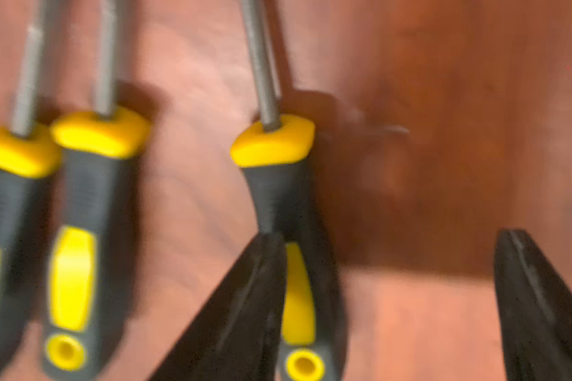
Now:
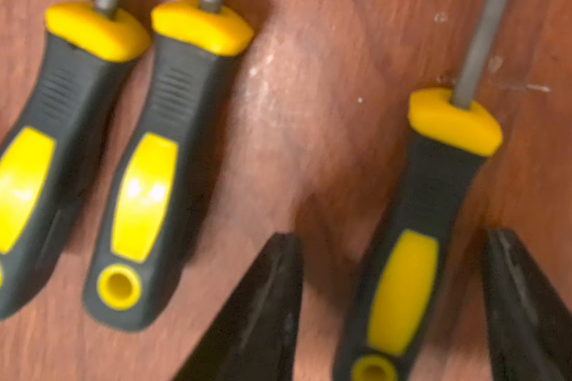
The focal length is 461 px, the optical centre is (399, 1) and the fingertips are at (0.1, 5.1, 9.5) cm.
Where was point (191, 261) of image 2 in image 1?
[136, 315]
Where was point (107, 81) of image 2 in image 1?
[33, 190]
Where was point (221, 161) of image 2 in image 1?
[144, 232]
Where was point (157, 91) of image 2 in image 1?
[71, 192]
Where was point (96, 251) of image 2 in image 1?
[43, 328]
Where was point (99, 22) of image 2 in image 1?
[16, 145]
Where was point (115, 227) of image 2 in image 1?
[54, 307]
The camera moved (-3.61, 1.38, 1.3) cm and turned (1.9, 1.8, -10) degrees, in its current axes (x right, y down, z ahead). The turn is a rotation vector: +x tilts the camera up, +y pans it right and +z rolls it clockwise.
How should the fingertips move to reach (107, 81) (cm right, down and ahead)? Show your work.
In image 1: (33, 190)
Lens distortion: small
With the camera's turn undone = (33, 190) rotated by (-1.9, -1.8, 10) degrees = (-26, 143)
Disparity in x = -26 - 107 = -133 px
Pixels from centre = -26 - 399 = -425 px
Depth = (focal length * move right - pixels from centre * move ahead) / disparity = (461 * (-3.61) - (-425) * 1.3) / (-133) = (-1664.21 - (-552.5)) / (-133) = -1111.71 / (-133) = 8.4 cm
Right of the camera = (x - centre x) * depth / focal length = (107 - 399) * 8.4 / 461 = -5.3 cm
Down from the camera = (y - centre y) * depth / focal length = (81 - 1) * 8.4 / 461 = 1.5 cm
Offset = (right, down, depth) - fingertips = (-5.3, 1.5, 8.4) - (0.1, 5.1, 9.5) = (-5.4, -3.6, -1.1) cm
Is that point where the fingertips would close? no
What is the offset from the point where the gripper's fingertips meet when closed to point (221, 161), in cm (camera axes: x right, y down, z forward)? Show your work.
In image 1: (144, 232)
Lens distortion: small
With the camera's turn undone = (144, 232) rotated by (-1.9, -1.8, 10) degrees = (81, 205)
Disparity in x = 81 - 221 = -140 px
Pixels from centre = 81 - 399 = -318 px
Depth = (focal length * move right - pixels from centre * move ahead) / disparity = (461 * (-3.61) - (-318) * 1.3) / (-140) = (-1664.21 - (-413.4)) / (-140) = -1250.81 / (-140) = 8.9 cm
Right of the camera: about -3.4 cm
Down from the camera: about 2.9 cm
Offset = (right, down, depth) - fingertips = (-3.4, 2.9, 8.9) - (0.1, 5.1, 9.5) = (-3.5, -2.2, -0.6) cm
Is that point where the fingertips would close? no
